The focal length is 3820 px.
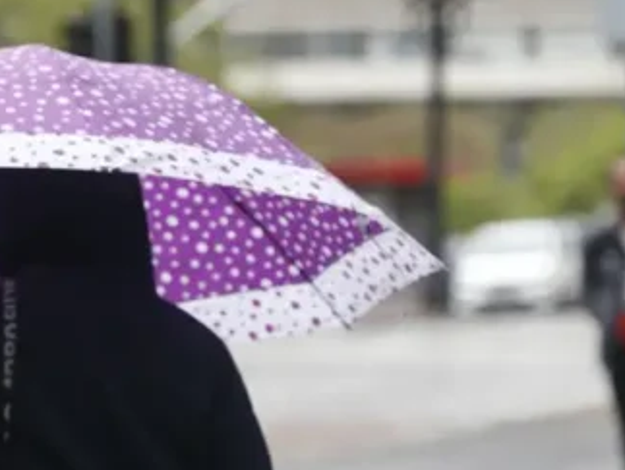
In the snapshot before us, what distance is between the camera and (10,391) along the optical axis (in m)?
5.09

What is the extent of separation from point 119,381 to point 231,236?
3.74ft

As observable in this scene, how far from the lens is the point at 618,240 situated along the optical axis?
17093mm

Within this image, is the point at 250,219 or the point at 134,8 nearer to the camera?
the point at 250,219

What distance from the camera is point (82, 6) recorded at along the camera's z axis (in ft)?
235

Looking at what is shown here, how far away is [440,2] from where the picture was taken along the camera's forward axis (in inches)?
2519

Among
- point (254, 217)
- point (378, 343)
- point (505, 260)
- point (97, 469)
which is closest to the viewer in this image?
point (97, 469)

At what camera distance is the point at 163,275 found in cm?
620

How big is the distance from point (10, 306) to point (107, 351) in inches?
5.6

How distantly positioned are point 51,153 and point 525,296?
58.7 m

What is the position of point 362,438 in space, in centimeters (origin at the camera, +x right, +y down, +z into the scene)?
(35, 141, 2648)

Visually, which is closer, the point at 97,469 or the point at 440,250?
the point at 97,469

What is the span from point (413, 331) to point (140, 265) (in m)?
47.9

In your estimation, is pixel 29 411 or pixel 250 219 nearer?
pixel 29 411

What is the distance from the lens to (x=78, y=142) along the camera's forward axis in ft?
17.3

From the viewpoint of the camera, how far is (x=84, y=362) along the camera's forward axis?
16.7 feet

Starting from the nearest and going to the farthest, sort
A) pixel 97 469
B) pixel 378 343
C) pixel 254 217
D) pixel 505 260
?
1. pixel 97 469
2. pixel 254 217
3. pixel 378 343
4. pixel 505 260

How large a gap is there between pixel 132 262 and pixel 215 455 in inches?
11.3

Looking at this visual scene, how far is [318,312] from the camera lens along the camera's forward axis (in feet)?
20.4

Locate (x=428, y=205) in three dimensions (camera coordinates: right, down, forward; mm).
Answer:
(1989, -497, 65520)

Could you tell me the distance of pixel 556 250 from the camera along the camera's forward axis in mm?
65300

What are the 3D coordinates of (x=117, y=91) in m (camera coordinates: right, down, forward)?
(-0.29, -0.21, 5.62)

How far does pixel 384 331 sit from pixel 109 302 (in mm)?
48262
